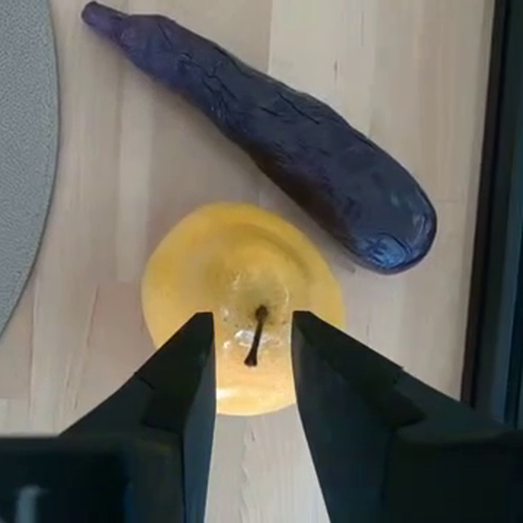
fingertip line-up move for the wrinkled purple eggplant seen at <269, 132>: Right: 1.5 centimeters / up: 3.8 centimeters.
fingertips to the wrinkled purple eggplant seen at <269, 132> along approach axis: 8.4 centimeters.
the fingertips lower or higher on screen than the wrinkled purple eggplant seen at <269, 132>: Lower.
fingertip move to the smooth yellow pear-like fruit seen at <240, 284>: Left: 0.0 centimeters / up: 0.5 centimeters / forward: 2.0 centimeters.
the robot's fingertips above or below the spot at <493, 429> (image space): Above.
